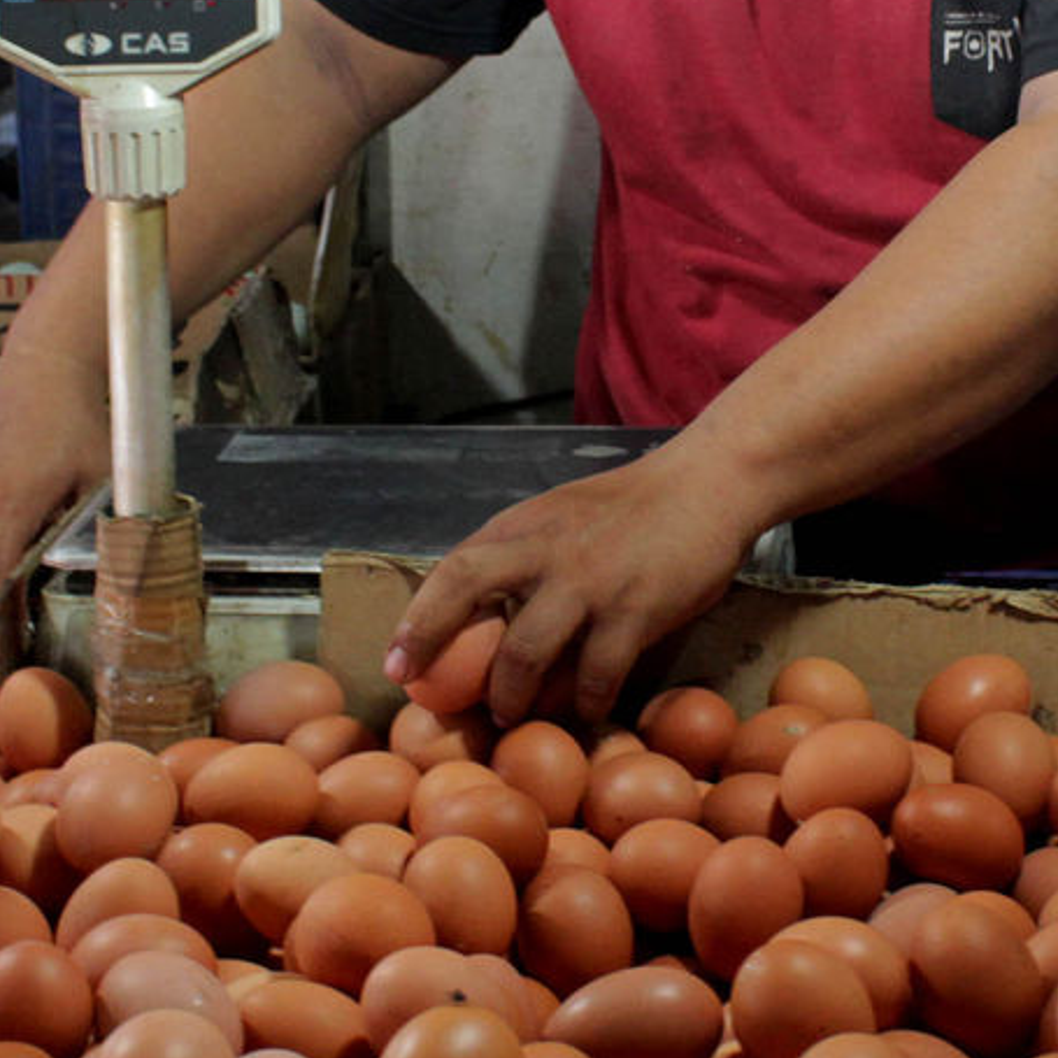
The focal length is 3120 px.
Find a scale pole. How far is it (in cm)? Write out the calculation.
Location: (140, 442)
Endpoints: (131, 87), (154, 749)
Size in the image = sqrt((154 - 131)**2 + (749 - 87)**2) = 662 px
Physical size ~ 28.2 cm
Depth = focal length * physical size / size in the image = 3120 * 28.2 / 662 = 132.9 cm
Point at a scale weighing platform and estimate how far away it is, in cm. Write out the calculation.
Location: (319, 519)
Endpoints: (33, 608), (666, 429)
Size in the image = sqrt((666 - 33)**2 + (608 - 429)**2) = 658 px
Physical size ~ 33.5 cm
Depth = focal length * physical size / size in the image = 3120 * 33.5 / 658 = 158.8 cm
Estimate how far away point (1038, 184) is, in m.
1.423
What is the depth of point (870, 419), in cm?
142.3
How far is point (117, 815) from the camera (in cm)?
129.0
